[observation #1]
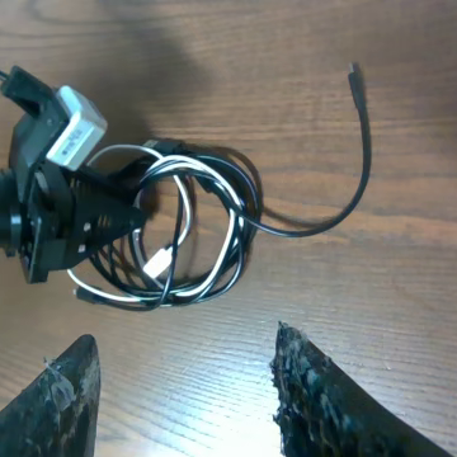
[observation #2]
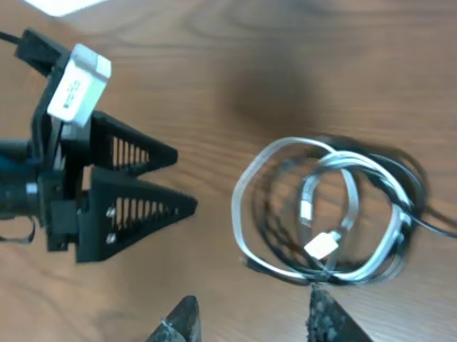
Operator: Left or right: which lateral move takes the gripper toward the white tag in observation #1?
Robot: left
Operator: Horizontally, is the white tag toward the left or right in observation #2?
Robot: right
